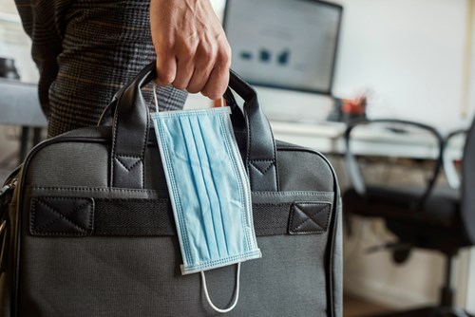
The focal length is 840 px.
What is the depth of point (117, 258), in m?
0.921
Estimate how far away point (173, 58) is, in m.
0.964
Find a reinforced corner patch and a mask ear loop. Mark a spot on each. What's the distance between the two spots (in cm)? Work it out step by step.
Reinforced corner patch: pixel (62, 216), depth ≈ 89.7 cm
Mask ear loop: pixel (236, 292), depth ≈ 98.0 cm
Gap in the image plane ≈ 20.7 cm
Depth gap = 98.0 - 89.7 = 8.3 cm
Total distance = √(gap in the image plane² + depth gap²) = √(20.7² + 8.3²) = 22.3 cm
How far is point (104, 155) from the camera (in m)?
0.927
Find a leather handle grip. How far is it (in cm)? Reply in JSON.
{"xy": [139, 134], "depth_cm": 93.7}
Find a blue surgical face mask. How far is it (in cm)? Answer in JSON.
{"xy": [207, 189], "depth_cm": 98.1}
